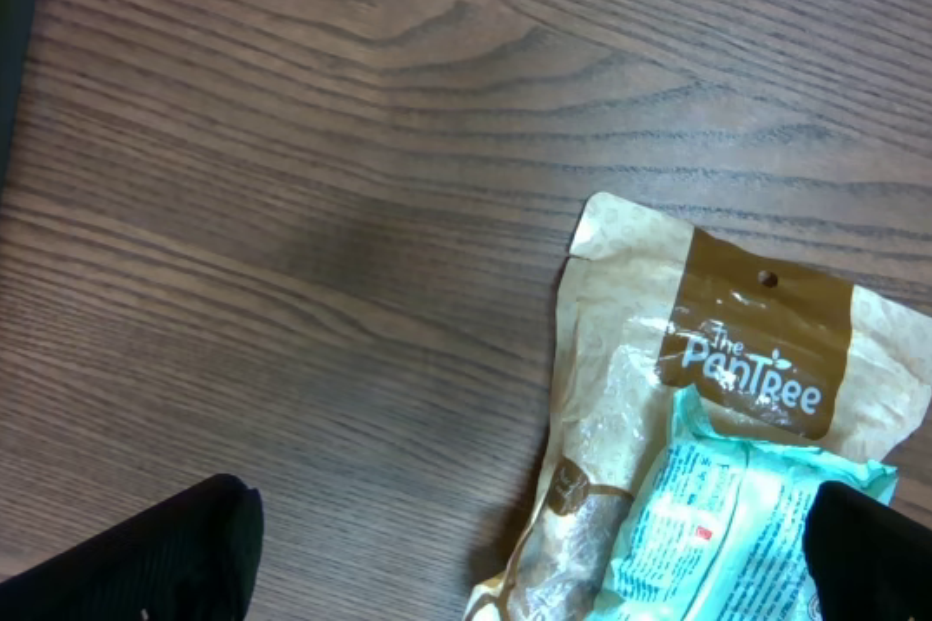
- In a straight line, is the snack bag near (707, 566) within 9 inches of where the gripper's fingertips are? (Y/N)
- Y
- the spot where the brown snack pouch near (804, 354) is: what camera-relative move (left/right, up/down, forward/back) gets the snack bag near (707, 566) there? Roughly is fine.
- right: 2 inches, up: 3 inches, forward: 0 inches
